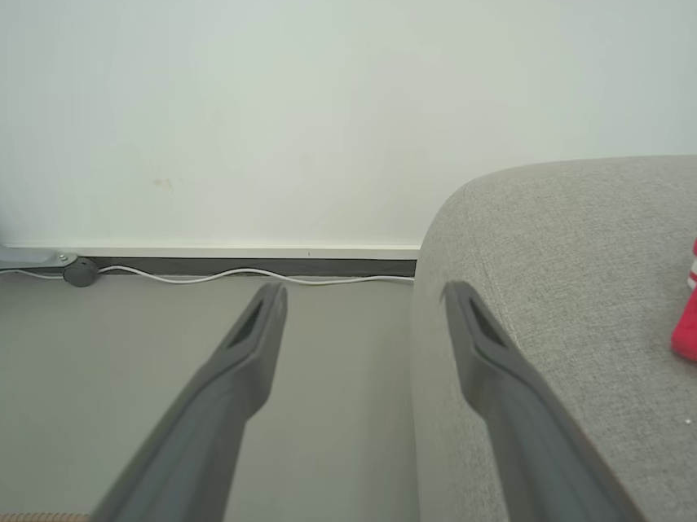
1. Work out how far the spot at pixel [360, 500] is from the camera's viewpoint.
18.0 in
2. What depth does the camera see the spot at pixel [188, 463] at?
2.5 in
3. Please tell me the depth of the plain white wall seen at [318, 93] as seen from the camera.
23.2 in
